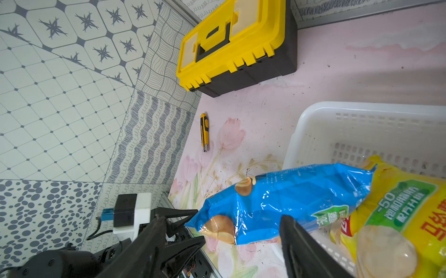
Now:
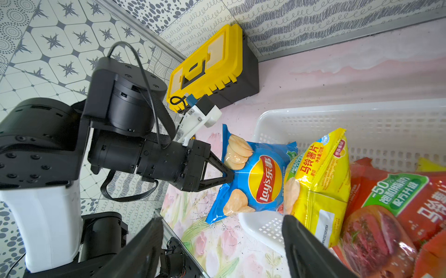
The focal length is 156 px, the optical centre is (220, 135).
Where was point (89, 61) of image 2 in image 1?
[80, 18]
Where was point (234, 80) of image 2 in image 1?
[271, 53]
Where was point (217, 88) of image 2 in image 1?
[244, 63]
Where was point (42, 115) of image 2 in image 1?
moved
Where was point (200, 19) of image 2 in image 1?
out of view
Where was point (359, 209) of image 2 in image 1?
out of view
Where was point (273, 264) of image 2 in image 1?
out of view
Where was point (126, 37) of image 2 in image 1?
out of view
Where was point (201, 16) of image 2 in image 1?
out of view
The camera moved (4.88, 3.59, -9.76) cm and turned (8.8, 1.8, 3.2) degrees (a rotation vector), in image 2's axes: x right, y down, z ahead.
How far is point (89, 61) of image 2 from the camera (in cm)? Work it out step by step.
Match in image 1: (80, 18)
Lens distortion: small, but non-square pixels can throw off triangulation
Estimated depth ≈ 57.3 cm
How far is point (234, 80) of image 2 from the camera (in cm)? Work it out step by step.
Match in image 1: (271, 53)
Lens distortion: small, but non-square pixels can throw off triangulation
Estimated depth ≈ 45.2 cm
